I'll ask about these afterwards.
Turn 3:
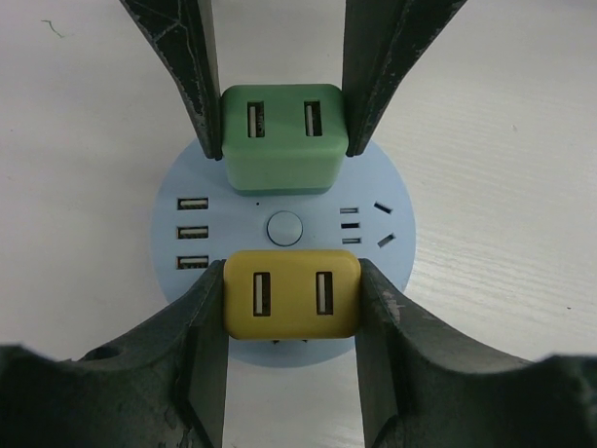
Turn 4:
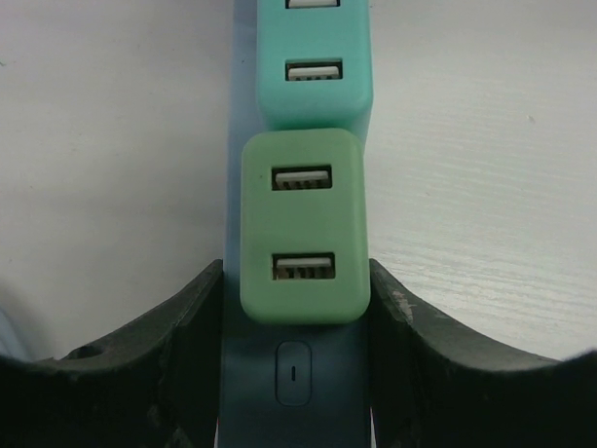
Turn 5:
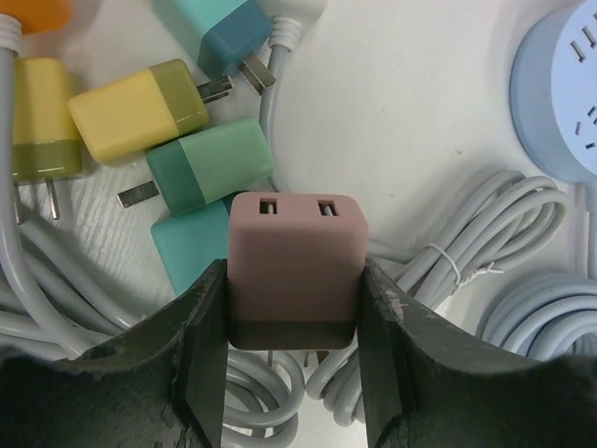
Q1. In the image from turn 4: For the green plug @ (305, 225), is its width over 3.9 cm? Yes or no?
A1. No.

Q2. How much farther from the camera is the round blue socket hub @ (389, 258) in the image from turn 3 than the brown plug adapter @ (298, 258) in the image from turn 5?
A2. 5.5 cm.

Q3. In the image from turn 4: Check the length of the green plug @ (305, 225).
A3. 4.0 cm.

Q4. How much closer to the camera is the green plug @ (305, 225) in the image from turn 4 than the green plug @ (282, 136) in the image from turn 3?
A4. 4.4 cm.

